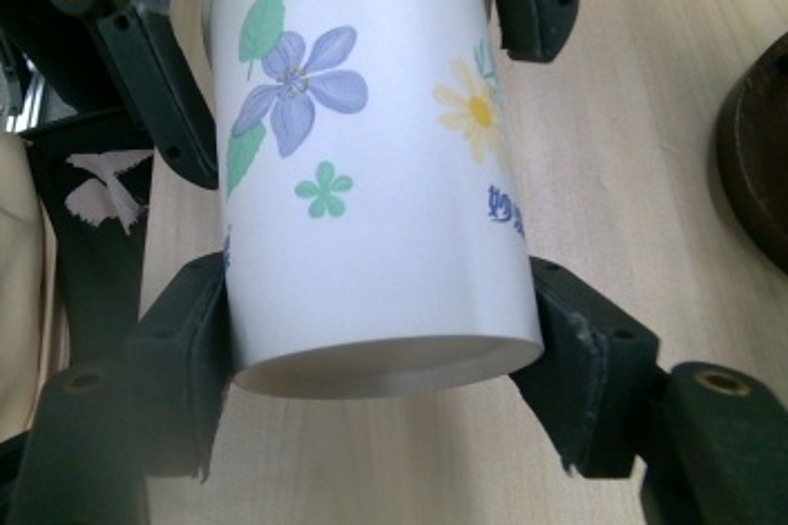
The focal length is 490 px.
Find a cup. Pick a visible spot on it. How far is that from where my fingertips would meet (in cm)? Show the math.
Where the fingertips would meet: pixel (363, 284), depth ≈ 11.2 cm
Cup: pixel (382, 300), depth ≈ 5.8 cm
Ahead = object depth - fingertip depth = 5.8 - 11.2 = -5.4 cm
Right of the fingertips ≈ -0.2 cm
Down from the fingertips ≈ -0.1 cm
Straight-line distance = sqrt(ahead^2 + right^2 + down^2) = sqrt((-5.4)^2 + (-0.2)^2 + (-0.1)^2) = 5.4 cm
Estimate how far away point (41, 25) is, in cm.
37.1
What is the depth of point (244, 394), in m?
0.17
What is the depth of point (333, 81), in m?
0.07
